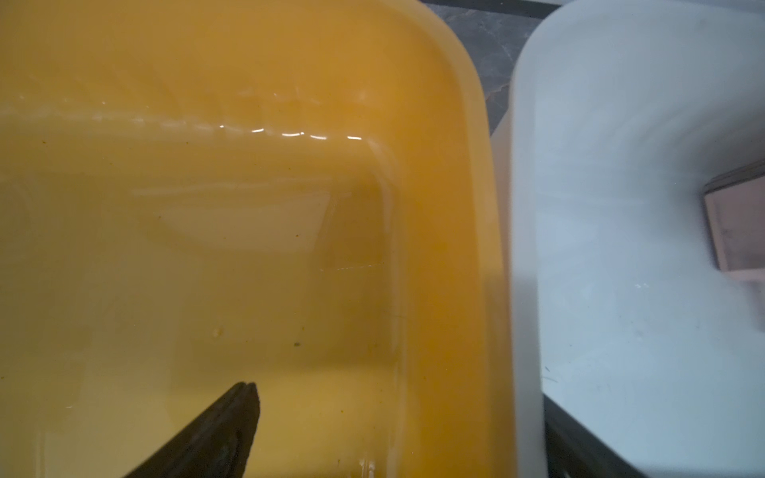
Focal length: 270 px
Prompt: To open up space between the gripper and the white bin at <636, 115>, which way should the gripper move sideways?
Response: left

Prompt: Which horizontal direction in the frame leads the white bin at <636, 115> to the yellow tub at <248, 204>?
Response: left

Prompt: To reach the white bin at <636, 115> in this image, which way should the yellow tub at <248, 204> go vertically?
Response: up

